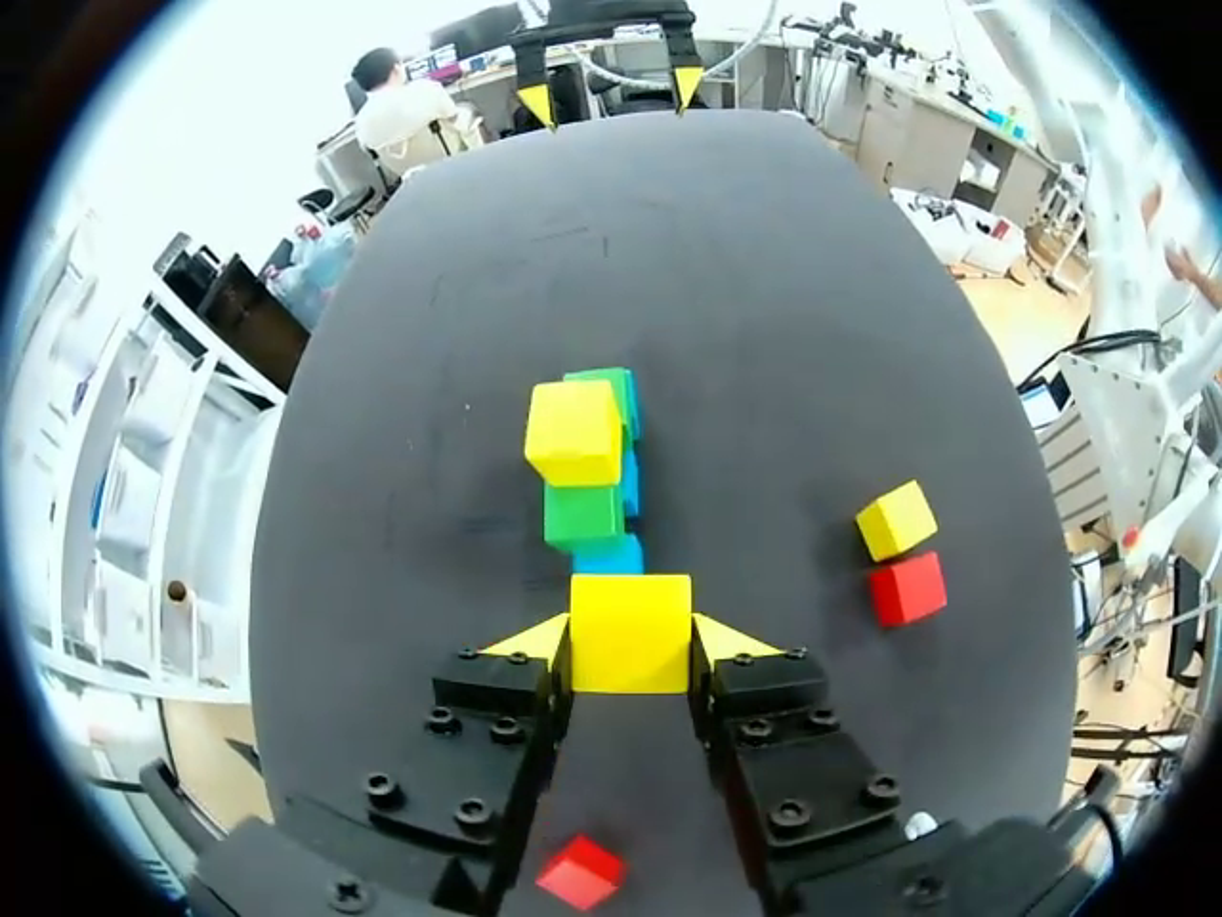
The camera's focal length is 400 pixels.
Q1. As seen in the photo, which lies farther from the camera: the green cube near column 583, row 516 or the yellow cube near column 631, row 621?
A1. green cube

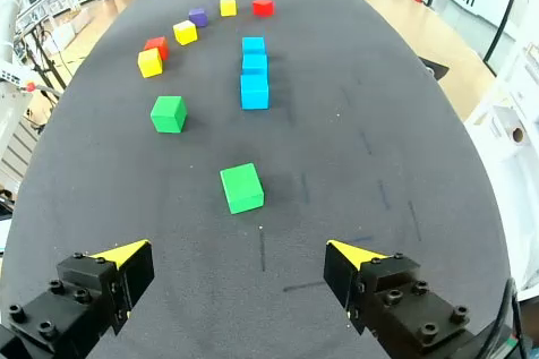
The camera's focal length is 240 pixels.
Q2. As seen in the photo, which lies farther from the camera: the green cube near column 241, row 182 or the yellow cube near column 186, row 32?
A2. yellow cube

